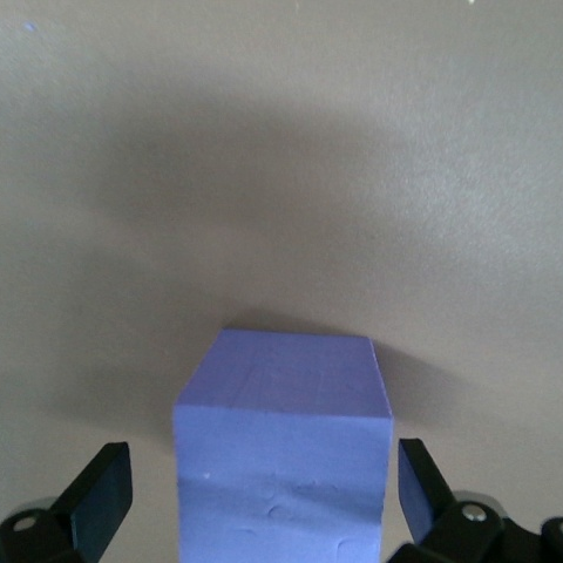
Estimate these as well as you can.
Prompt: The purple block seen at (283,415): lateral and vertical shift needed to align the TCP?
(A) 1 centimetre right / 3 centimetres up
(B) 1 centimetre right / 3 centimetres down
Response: (A) 1 centimetre right / 3 centimetres up

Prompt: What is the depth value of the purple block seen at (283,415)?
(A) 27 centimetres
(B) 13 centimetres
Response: (B) 13 centimetres

